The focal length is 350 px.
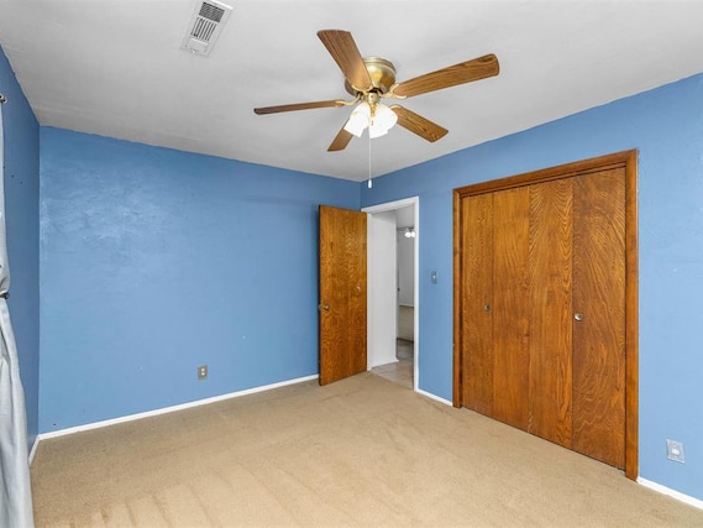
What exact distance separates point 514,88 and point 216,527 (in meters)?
2.96

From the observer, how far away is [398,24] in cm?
155

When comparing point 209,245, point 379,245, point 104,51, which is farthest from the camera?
point 379,245

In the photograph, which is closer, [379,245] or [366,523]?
[366,523]

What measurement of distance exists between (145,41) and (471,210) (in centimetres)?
269

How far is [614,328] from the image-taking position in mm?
2377

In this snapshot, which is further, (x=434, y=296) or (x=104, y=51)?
(x=434, y=296)

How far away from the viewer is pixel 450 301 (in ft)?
11.0

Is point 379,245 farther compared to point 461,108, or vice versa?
point 379,245

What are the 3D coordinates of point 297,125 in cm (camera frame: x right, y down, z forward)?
(-42, -105, 266)

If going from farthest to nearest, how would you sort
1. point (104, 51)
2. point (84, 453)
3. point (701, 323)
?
point (84, 453) > point (701, 323) > point (104, 51)

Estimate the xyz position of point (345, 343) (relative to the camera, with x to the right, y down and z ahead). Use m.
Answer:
(-0.08, 0.92, 4.06)

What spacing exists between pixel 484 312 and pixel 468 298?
0.63 ft

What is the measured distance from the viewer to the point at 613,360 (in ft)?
7.81

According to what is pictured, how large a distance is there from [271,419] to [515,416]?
204cm

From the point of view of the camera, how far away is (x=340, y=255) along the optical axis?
4.01 metres

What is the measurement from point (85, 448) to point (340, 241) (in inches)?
112

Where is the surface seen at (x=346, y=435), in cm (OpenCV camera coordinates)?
(-4, 133, 272)

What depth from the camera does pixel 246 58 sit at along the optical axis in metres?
1.79

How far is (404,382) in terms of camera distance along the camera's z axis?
13.0ft

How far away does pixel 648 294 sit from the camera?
2.21 metres

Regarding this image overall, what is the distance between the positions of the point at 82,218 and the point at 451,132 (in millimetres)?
3059

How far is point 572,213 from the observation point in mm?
2577
